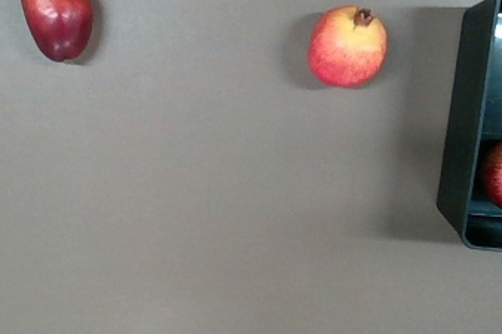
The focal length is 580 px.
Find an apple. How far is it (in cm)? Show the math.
Location: (351, 39)
Edges: (347, 6), (347, 86)
Apparent span = 86 - 6 = 80 px
Actual span: about 7.6 cm
Distance = focal length * actual span / apparent span = 580 * 7.6 / 80 = 55.1 cm
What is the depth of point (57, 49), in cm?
57.8
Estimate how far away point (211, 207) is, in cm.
64.5
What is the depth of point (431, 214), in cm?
63.8
